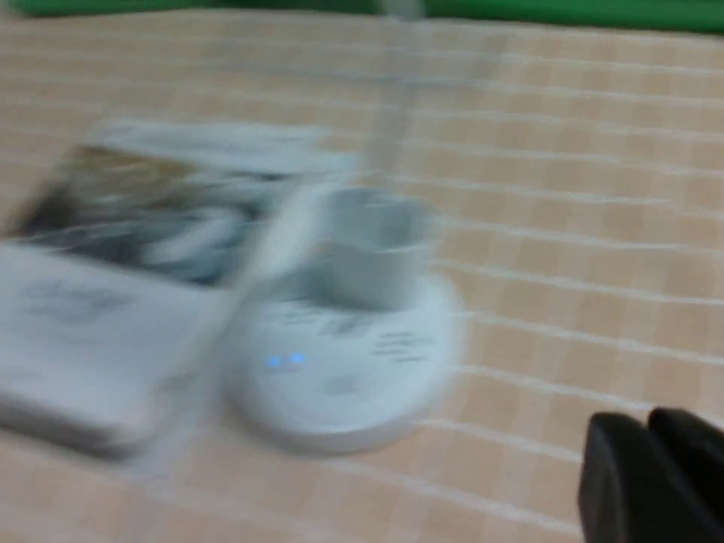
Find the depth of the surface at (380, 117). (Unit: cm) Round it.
Approximately 57cm.
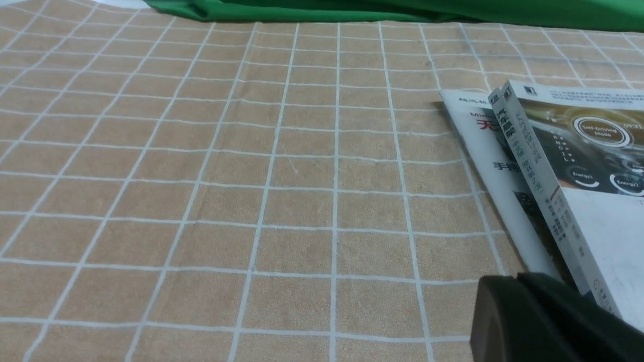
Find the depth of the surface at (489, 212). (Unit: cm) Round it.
Approximately 34cm.
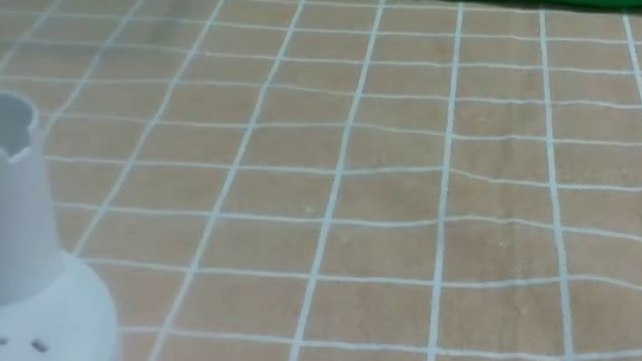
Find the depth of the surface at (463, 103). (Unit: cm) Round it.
Approximately 51cm.
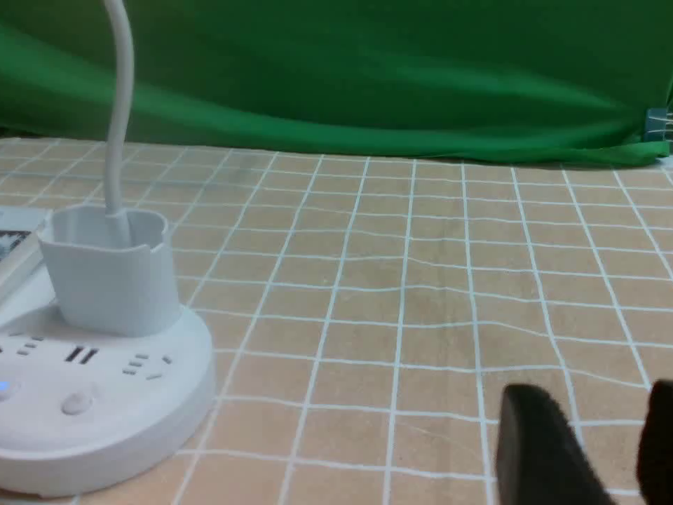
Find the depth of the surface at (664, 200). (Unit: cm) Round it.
Approximately 52cm.
